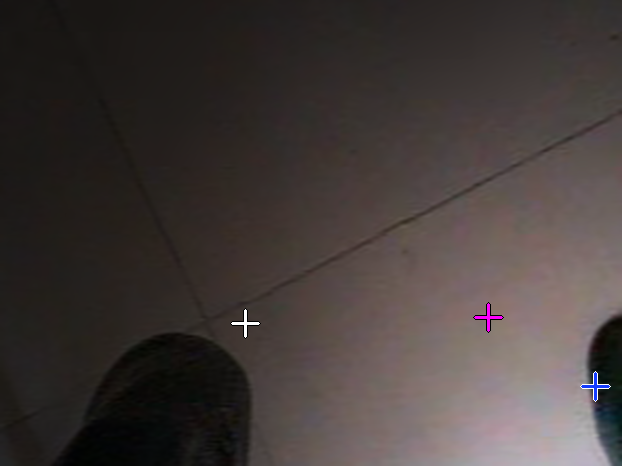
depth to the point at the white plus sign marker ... 28.3 in
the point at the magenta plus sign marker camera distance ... 25.9 in
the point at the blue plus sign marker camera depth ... 24.1 in
